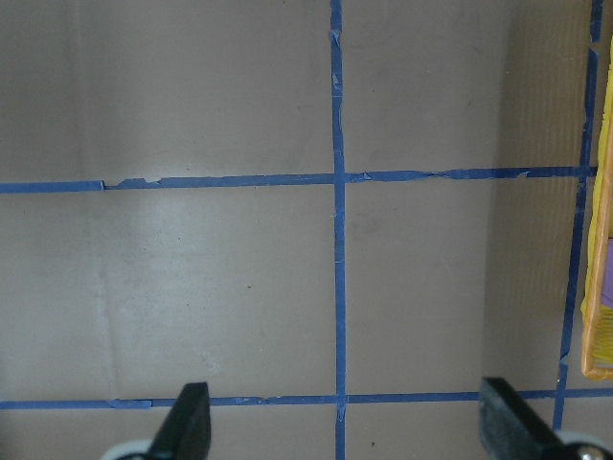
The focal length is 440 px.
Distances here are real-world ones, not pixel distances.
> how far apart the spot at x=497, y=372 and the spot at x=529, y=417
391 millimeters
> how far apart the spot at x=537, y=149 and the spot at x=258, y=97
270 millimeters
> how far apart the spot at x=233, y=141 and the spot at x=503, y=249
286 millimeters
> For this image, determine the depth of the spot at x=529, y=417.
118 millimeters
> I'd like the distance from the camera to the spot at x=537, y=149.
422 millimeters
